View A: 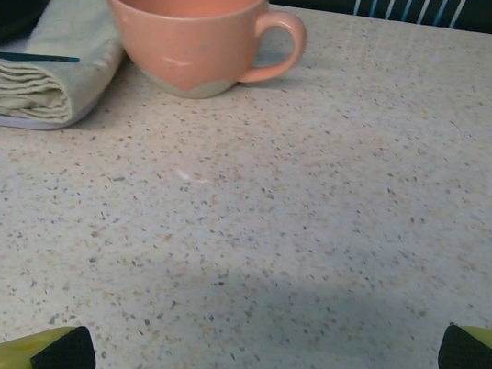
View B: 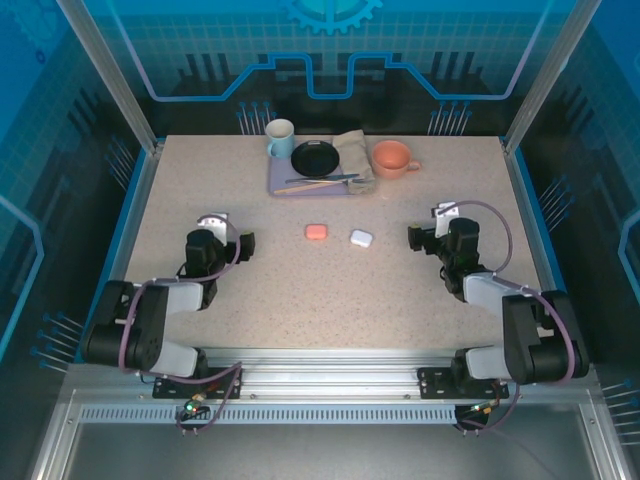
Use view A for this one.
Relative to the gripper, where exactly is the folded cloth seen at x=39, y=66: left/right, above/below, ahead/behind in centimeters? Left: 13.7 centimeters, up: 5.6 centimeters, forward: 16.6 centimeters
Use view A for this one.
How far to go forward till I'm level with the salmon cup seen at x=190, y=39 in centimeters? 18.6 centimeters
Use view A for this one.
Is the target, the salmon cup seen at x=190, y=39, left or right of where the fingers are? Left
